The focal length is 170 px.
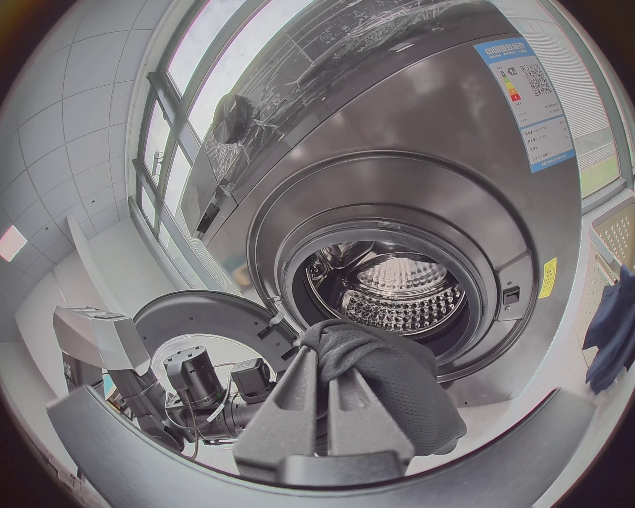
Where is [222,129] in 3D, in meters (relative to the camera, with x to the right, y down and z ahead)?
(-0.114, -0.149, 0.160)

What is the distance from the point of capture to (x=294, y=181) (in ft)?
0.600

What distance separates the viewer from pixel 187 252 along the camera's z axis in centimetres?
232.7

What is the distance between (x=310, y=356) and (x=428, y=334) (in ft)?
1.120

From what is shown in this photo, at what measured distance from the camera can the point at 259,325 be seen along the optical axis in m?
0.327

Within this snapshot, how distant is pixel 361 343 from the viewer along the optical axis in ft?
0.257

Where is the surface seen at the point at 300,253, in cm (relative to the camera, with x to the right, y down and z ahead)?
(-2.5, -0.1, 23.9)

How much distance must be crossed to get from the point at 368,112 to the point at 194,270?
3.110m

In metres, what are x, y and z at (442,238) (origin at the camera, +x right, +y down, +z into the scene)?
(0.123, -0.015, 0.149)

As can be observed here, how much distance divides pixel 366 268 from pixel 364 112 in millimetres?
515

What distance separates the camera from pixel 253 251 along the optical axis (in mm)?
289

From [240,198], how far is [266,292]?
0.211 metres

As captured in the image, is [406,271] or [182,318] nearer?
[182,318]

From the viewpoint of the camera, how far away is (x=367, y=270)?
585 millimetres

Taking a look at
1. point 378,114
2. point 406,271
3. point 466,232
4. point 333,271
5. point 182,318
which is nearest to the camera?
point 378,114

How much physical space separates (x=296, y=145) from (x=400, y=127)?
0.099 meters

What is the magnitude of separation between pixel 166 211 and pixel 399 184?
314.7 centimetres

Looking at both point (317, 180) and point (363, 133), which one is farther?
point (317, 180)

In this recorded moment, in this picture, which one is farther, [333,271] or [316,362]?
[333,271]

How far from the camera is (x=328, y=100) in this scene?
11.8cm

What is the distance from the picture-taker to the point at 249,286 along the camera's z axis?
1.196ft

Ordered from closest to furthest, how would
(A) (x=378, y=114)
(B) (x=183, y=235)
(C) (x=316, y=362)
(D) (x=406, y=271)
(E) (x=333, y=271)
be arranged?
(C) (x=316, y=362)
(A) (x=378, y=114)
(D) (x=406, y=271)
(E) (x=333, y=271)
(B) (x=183, y=235)

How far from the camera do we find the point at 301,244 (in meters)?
0.230
